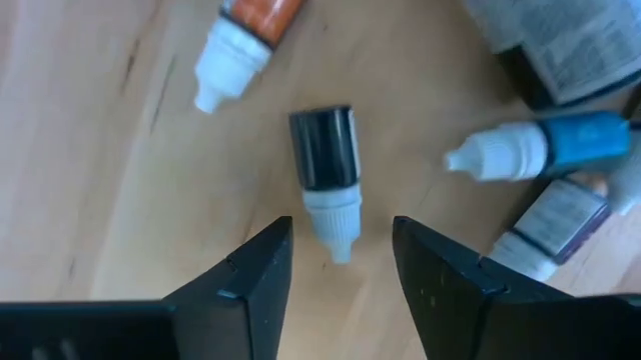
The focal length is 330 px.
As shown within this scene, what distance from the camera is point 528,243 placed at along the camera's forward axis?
10.0 cm

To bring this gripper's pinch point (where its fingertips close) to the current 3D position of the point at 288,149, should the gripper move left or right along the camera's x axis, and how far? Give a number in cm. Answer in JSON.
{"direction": "left", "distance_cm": 2.1}

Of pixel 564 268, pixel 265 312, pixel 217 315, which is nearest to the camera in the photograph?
pixel 217 315

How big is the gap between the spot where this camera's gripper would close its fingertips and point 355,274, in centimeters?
1.7

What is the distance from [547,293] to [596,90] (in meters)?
0.051

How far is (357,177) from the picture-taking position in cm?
9.9

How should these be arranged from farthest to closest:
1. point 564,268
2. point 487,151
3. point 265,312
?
point 564,268 → point 487,151 → point 265,312

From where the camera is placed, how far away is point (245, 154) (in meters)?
0.108

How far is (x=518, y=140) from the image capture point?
9.3 cm

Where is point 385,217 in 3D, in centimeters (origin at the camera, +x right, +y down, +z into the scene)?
(2.2, 1.3, 11.2)

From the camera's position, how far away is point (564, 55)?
0.075 meters

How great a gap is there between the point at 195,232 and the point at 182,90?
1.87 inches

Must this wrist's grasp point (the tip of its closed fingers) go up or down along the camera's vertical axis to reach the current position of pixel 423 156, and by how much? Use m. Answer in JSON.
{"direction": "up", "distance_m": 0.026}

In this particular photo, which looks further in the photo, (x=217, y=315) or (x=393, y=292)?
(x=393, y=292)

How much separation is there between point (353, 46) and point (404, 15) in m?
0.018

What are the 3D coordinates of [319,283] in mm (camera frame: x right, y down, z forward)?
(0, 37, 116)

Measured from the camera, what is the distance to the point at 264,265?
2.85 inches

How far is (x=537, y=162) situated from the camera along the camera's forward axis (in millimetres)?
92

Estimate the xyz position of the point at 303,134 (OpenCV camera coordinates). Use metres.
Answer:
(-0.004, -0.013, 0.095)

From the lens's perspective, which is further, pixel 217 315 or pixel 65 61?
pixel 65 61

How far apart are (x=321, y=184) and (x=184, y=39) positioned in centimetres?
6.2

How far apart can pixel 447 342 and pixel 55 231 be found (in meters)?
0.128

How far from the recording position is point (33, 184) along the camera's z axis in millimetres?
109

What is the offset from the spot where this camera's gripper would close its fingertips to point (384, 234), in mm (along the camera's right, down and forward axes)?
(12, 0, 4)

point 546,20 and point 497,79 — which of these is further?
point 497,79

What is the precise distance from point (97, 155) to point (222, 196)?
0.142 ft

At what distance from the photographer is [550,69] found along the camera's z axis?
78 mm
